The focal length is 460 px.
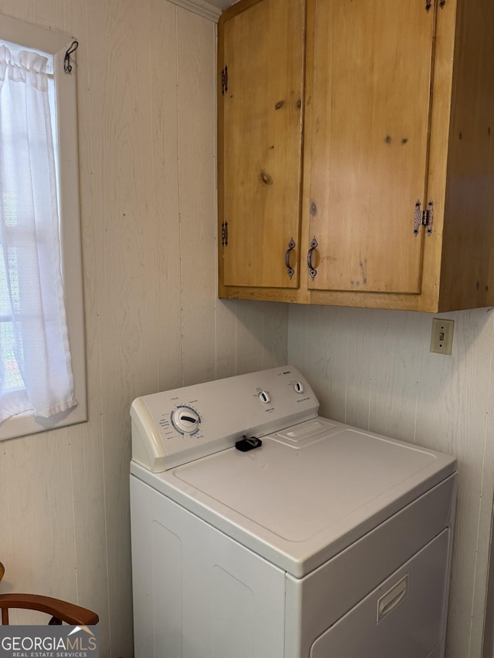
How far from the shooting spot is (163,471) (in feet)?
4.29

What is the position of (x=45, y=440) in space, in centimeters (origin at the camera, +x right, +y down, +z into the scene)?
(-58, 32, 133)

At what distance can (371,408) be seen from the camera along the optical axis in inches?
68.4

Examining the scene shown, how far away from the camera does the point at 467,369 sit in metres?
1.47

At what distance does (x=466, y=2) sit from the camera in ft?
3.56

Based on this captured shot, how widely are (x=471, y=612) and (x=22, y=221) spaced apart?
5.93ft

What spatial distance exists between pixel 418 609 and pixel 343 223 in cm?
111

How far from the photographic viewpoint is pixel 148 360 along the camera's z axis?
1.57 m

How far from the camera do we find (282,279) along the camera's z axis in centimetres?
148

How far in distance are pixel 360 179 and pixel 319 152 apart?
0.17 meters

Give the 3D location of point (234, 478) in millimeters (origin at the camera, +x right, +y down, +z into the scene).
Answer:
(-35, 408, 1258)

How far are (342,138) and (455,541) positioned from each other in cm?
133

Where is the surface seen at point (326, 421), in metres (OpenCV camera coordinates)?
(0.30, 0.35, 1.75)

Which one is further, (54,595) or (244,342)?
(244,342)

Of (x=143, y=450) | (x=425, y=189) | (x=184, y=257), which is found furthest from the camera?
(x=184, y=257)

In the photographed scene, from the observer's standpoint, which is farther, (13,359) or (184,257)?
(184,257)

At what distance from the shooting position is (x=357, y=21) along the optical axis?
1219mm

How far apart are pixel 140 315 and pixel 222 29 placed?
1026 mm

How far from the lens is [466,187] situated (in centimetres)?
118

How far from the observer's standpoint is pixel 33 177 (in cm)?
122

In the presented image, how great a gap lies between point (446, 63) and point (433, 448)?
1151mm

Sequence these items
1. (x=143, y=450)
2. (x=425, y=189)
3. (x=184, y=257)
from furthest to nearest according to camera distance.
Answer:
(x=184, y=257) > (x=143, y=450) > (x=425, y=189)
